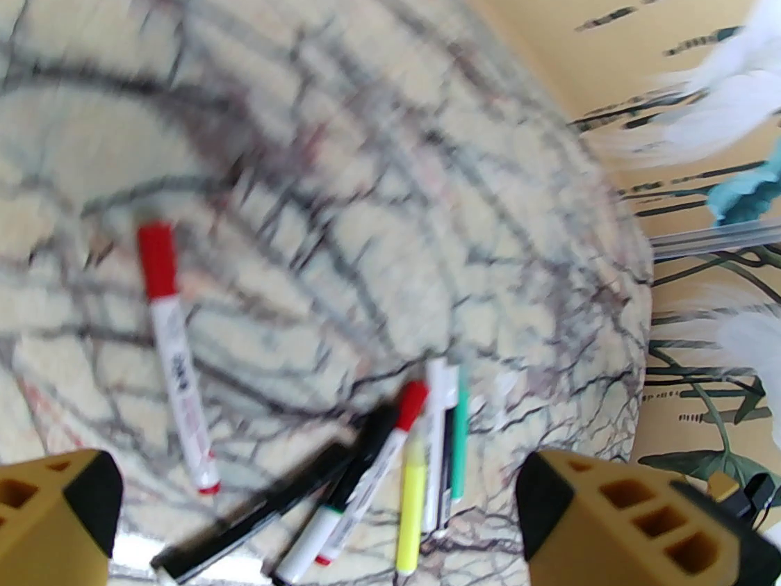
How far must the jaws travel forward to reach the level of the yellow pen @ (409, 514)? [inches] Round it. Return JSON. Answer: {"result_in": 4}
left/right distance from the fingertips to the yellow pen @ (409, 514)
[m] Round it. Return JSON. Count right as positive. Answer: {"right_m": 0.07}
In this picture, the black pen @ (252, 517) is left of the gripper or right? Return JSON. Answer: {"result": "left"}
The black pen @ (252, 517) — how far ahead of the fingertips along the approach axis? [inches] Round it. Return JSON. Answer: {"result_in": 3}
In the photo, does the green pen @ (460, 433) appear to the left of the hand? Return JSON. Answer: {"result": false}
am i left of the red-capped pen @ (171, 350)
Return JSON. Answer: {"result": false}
